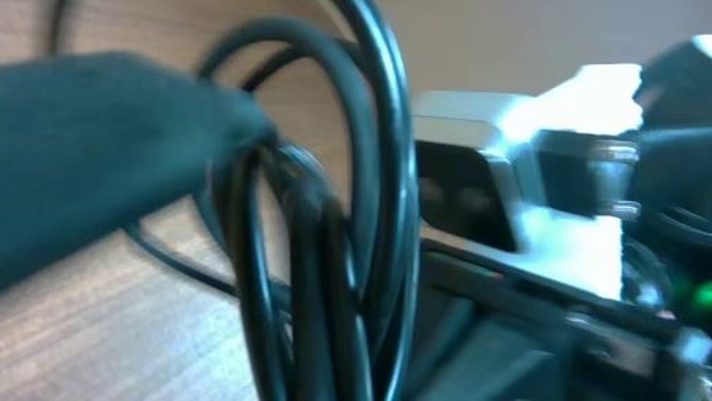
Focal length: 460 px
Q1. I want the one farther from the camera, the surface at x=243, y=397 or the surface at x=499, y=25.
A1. the surface at x=499, y=25

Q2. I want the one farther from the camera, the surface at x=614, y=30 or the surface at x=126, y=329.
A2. the surface at x=614, y=30

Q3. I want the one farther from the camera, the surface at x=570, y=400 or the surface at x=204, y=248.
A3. the surface at x=204, y=248

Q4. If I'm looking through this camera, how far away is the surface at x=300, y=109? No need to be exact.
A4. approx. 67cm

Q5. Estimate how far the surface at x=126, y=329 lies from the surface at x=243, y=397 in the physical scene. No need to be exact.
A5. approx. 11cm

